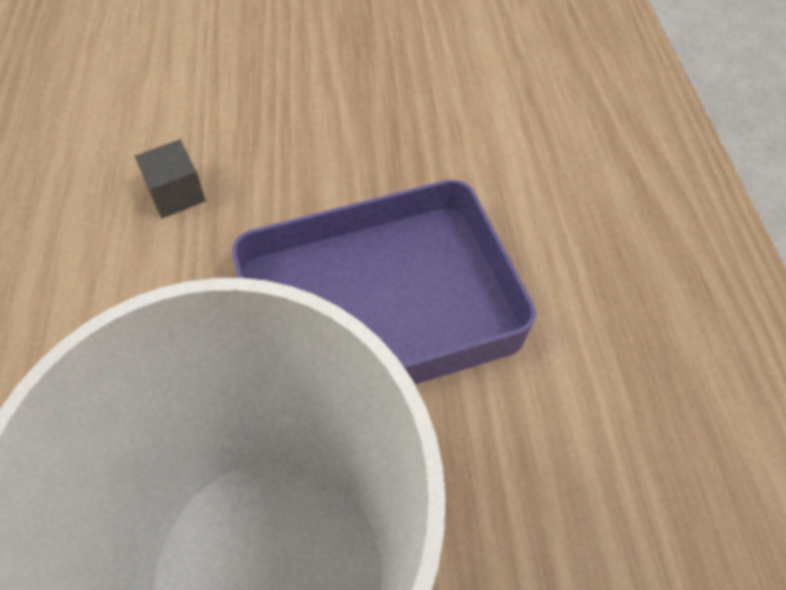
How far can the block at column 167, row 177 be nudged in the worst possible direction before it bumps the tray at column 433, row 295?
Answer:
4 cm
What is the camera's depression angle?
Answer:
61°
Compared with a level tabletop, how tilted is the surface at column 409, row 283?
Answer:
0°
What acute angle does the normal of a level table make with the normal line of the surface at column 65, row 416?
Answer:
89°
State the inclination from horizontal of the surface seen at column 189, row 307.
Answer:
89°
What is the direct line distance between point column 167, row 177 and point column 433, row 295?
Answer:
13 cm
